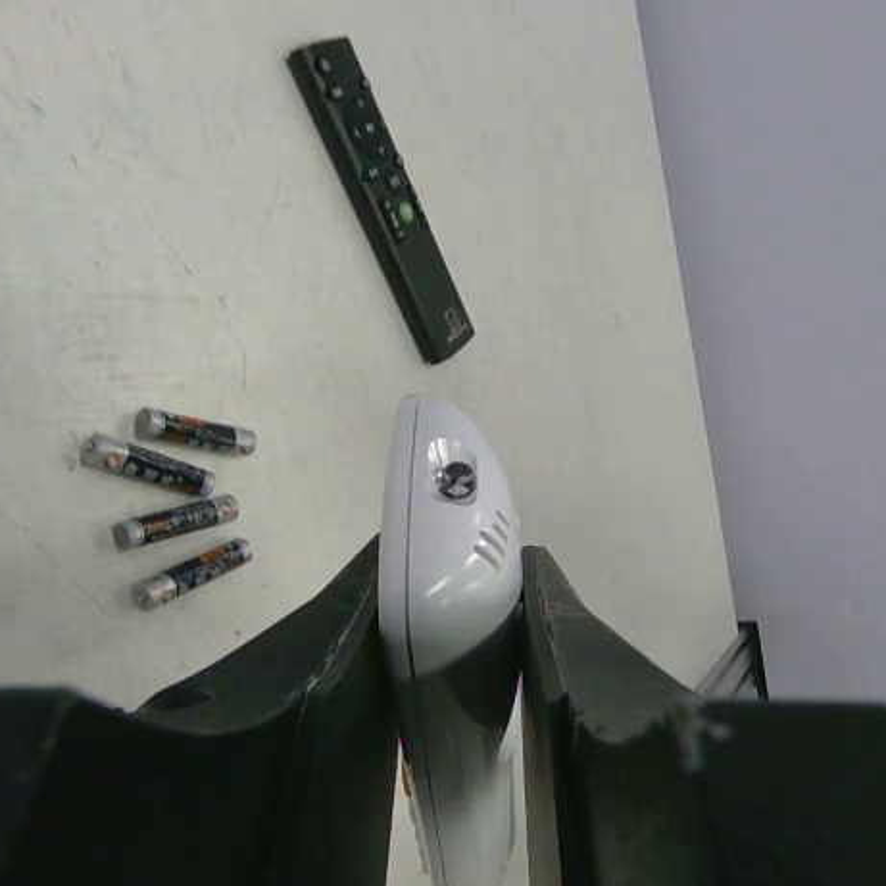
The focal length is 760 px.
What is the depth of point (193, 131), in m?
0.277
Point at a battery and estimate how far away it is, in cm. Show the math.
Pixel: (156, 590)
Edges: (134, 601), (249, 548)
Span in the image = √((249 − 134)² + (601 − 548)²) = 127 px
Real span ≈ 4.3 cm
Distance = focal length × real span ÷ span in the image = 760 × 4.3 ÷ 127 = 25.7 cm
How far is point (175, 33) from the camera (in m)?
0.275
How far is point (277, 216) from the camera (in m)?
0.308
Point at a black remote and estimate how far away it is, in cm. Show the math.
Pixel: (335, 87)
Edges: (315, 45), (455, 351)
Span in the image = √((455 − 315)² + (351 − 45)²) = 337 px
Real span ≈ 14.8 cm
Distance = focal length × real span ÷ span in the image = 760 × 14.8 ÷ 337 = 33.4 cm
